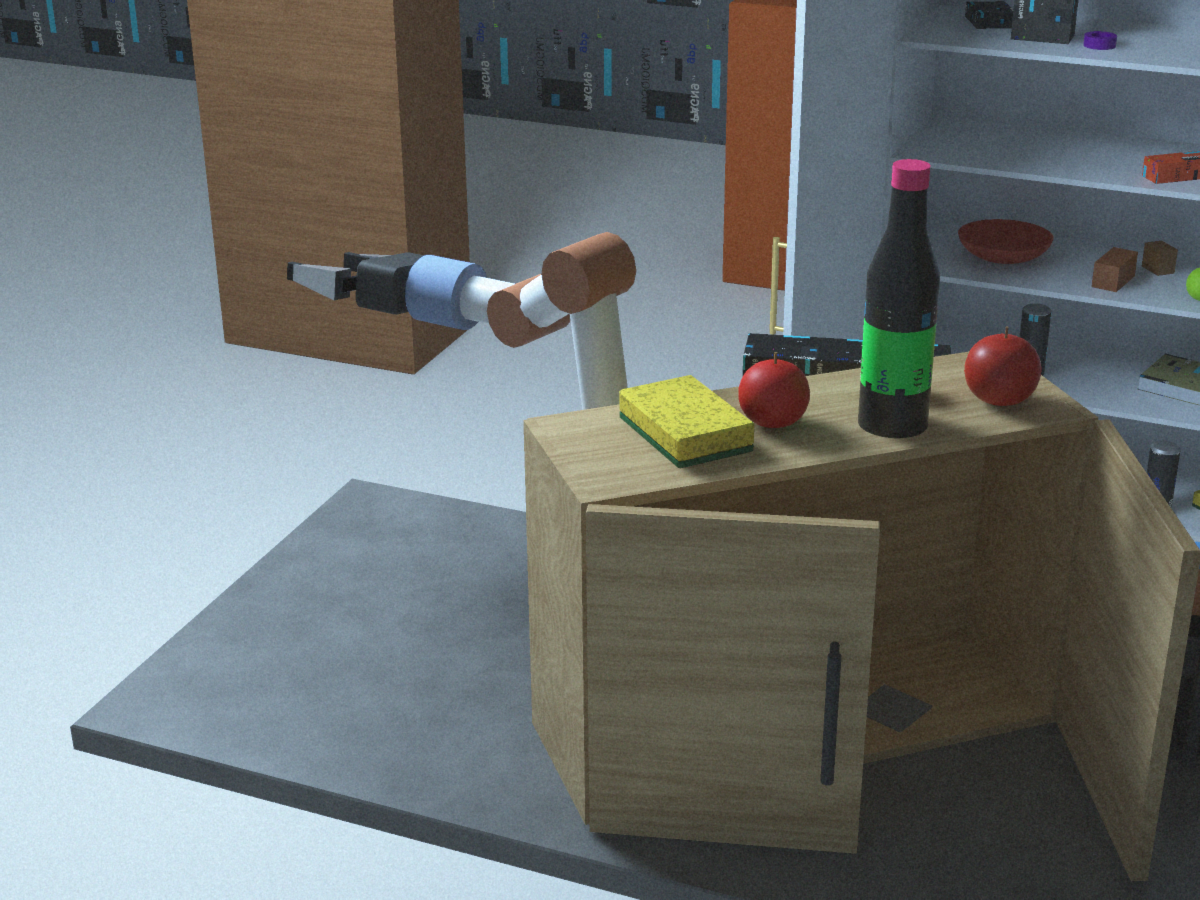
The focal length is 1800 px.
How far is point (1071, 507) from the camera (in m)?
1.606
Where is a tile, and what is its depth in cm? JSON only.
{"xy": [895, 708], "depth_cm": 170.4}
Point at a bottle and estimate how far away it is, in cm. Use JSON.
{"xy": [900, 313], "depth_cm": 147.7}
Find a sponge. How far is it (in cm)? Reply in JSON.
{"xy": [686, 421], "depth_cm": 149.9}
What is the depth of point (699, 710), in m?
1.486
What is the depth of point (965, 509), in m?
1.765
